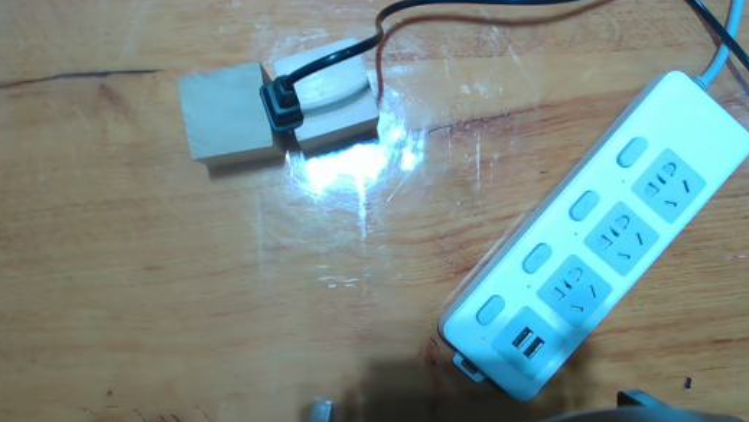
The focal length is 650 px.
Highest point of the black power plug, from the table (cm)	7.0
